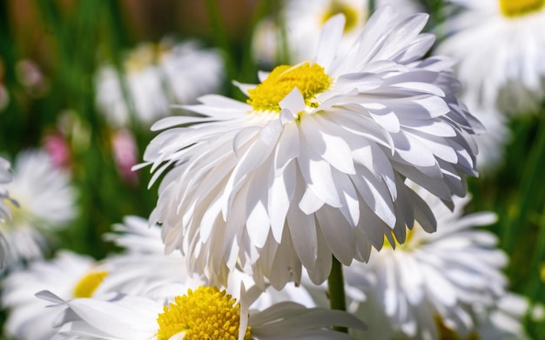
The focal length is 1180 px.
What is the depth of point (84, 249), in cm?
31.4
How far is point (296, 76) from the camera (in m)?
0.177
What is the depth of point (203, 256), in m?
0.164
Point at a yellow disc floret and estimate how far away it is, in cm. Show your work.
Location: (286, 84)
Endpoints: (246, 101), (326, 74)
Apparent size = √((326 − 246)² + (101 − 74)²) = 84 px
Real size ≈ 1.3 cm
Distance = focal length × real size / apparent size = 1180 × 1.3 / 84 = 18.3 cm
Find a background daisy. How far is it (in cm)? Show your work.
Location: (157, 81)
Endpoints: (97, 103), (220, 57)
Apparent size = √((220 − 97)² + (103 − 57)²) = 131 px
Real size ≈ 5.2 cm
Distance = focal length × real size / apparent size = 1180 × 5.2 / 131 = 46.8 cm
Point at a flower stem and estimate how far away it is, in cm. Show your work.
Location: (337, 290)
Endpoints: (333, 256), (340, 331)
Apparent size = √((340 − 333)² + (331 − 256)²) = 75 px
Real size ≈ 1.1 cm
Distance = focal length × real size / apparent size = 1180 × 1.1 / 75 = 17.3 cm
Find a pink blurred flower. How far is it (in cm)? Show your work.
Location: (125, 155)
Endpoints: (121, 129), (130, 183)
Apparent size = √((130 − 121)² + (183 − 129)²) = 55 px
Real size ≈ 1.9 cm
Distance = focal length × real size / apparent size = 1180 × 1.9 / 55 = 40.8 cm
